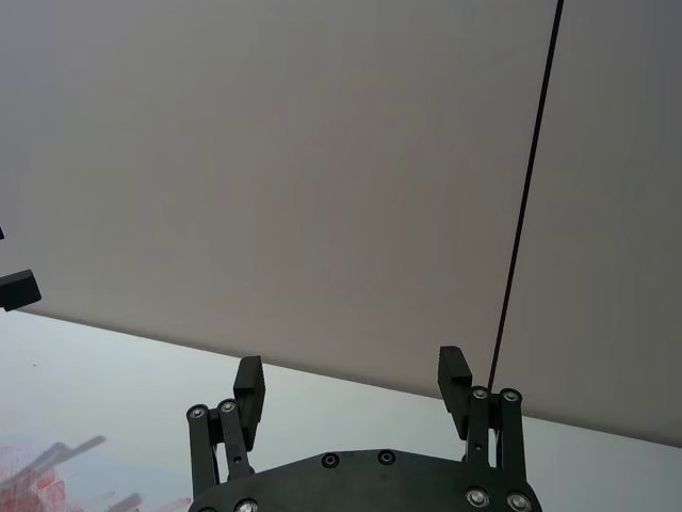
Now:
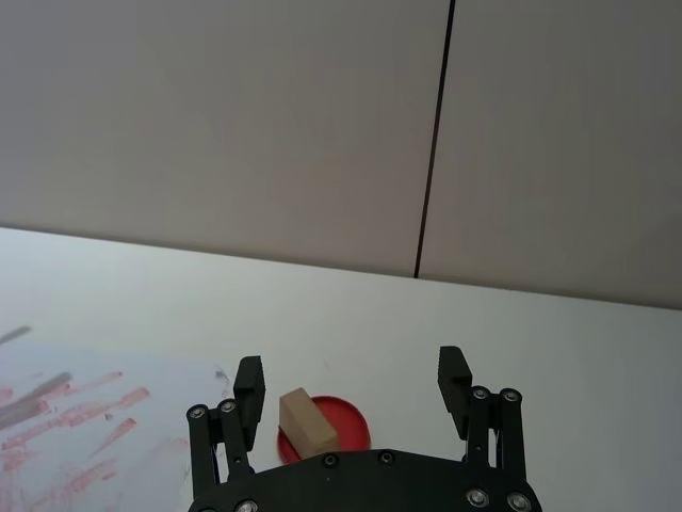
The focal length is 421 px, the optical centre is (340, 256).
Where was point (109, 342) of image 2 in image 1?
[174, 464]
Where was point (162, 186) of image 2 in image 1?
[235, 298]
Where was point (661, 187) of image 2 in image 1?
out of view
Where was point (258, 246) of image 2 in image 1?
[322, 363]
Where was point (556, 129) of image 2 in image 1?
[641, 274]
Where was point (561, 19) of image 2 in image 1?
[642, 175]
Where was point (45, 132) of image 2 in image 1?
[135, 243]
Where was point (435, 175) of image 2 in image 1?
[511, 309]
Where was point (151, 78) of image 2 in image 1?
[240, 203]
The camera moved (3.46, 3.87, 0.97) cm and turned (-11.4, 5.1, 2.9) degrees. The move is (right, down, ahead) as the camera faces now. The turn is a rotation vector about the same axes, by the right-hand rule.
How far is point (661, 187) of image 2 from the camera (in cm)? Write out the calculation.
Same point in image 1: out of view, so can't triangulate
Depth ~ 34.5 cm
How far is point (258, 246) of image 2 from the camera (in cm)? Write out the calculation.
Same point in image 1: (322, 363)
Lens distortion: small
With the camera's turn undone = (322, 363) rotated by (11.4, -5.1, -2.9) degrees = (288, 279)
Parallax in y = 279 - 246 = 33 px
Pixels from centre = 279 - 256 = 23 px
Depth = (focal length * move down - pixels from centre * move ahead) / parallax = (421 * 3.87 - 23 * 0.97) / 33 = (1629.27 - 22.31) / 33 = 1606.96 / 33 = 48.7 cm
